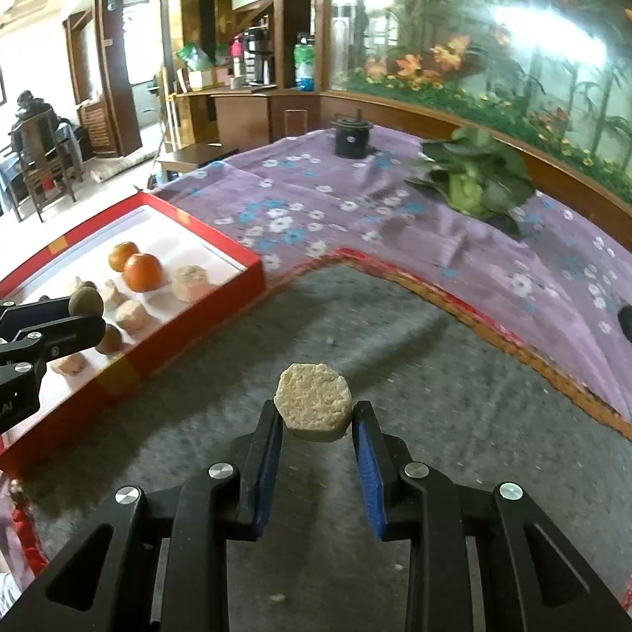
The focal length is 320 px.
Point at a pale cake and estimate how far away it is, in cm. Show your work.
Position in the image: (314, 400)
Endpoints: (276, 390), (352, 412)
Span in the image = √((352 - 276)² + (412 - 390)²) = 79 px
Physical span ≈ 2.8 cm
Depth = focal length · physical span / span in the image = 320 · 2.8 / 79 = 11.3 cm
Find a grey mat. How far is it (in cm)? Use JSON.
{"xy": [436, 377], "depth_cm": 20.3}
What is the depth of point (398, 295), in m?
0.245
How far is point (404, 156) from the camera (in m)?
0.490
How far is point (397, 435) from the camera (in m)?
0.179
